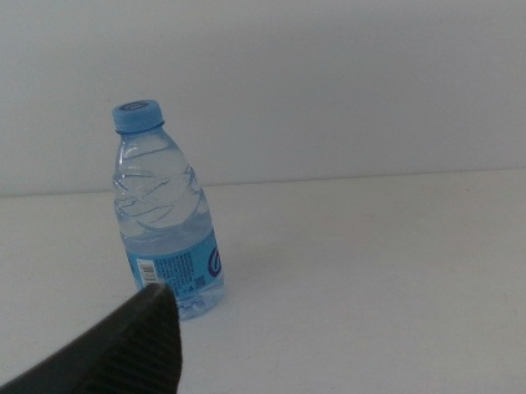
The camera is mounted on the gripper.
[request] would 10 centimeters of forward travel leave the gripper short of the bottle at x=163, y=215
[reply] yes
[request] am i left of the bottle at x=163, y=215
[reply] no
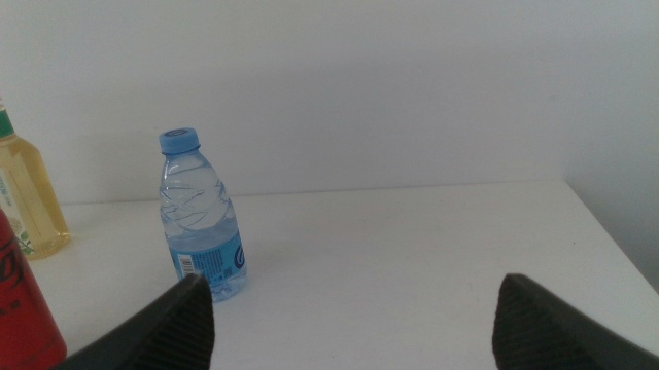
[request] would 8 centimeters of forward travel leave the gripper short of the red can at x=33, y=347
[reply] yes
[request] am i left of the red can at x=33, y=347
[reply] no
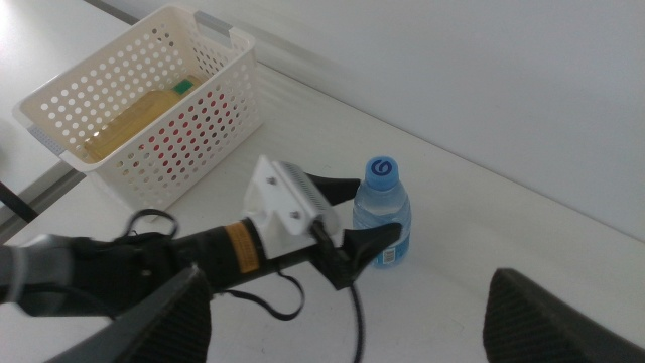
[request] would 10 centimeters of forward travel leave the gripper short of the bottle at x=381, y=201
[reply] yes
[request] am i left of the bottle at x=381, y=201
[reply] yes
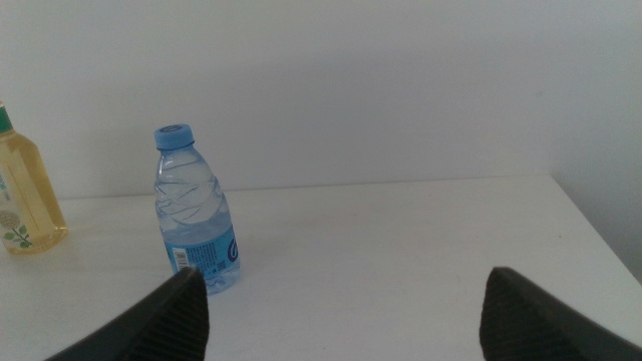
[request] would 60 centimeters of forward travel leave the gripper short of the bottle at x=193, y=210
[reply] no
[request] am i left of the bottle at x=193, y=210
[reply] no
